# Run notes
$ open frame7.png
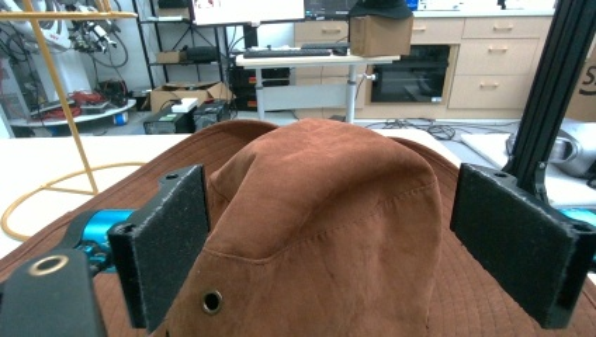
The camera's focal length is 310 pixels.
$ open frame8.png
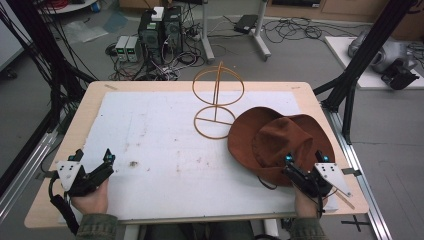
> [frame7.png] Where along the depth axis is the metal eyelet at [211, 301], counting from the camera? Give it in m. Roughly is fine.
approximately 0.1 metres
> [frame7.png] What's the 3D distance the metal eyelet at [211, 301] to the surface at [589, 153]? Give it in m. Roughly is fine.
approximately 2.0 metres
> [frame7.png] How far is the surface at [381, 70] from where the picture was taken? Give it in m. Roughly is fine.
approximately 2.6 metres
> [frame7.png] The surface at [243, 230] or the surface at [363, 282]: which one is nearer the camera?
the surface at [243, 230]
